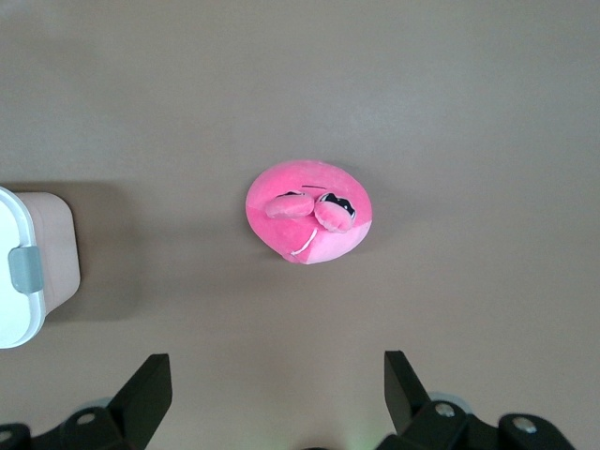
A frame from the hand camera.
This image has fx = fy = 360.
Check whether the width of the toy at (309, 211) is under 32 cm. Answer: yes
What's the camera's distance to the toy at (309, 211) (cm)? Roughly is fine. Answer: 45 cm
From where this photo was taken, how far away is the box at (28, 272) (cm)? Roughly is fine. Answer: 50 cm
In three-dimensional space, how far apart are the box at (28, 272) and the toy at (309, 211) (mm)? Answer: 402 mm
